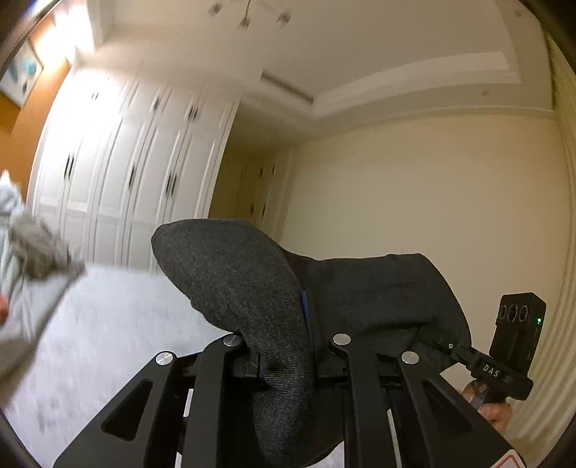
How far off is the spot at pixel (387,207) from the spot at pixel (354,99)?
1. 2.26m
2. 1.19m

2. 1.19m

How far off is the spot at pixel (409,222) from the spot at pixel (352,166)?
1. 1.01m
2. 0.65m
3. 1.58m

1. 1.01m

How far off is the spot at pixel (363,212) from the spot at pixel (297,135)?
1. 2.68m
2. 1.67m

2. 1.67m

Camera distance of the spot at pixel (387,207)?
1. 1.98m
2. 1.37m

1. 1.98m

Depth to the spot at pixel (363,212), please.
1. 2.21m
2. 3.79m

1. 2.21m

